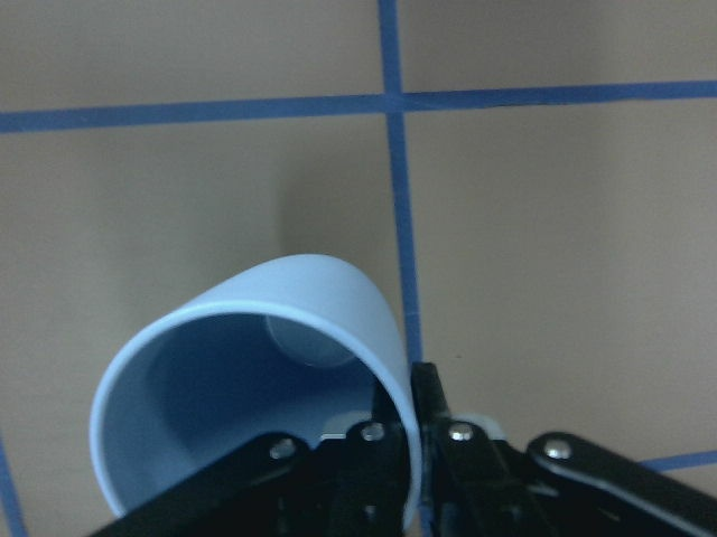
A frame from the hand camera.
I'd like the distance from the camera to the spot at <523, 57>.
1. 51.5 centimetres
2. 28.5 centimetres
2.
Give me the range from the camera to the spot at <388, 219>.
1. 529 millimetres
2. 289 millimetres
2.
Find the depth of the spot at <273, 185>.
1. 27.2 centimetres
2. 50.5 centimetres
1.
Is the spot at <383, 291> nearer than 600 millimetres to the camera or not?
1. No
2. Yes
2.
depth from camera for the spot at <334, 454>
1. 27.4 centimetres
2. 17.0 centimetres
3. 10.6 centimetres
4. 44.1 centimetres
3.
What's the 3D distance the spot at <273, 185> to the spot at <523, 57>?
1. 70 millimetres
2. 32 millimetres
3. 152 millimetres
3.
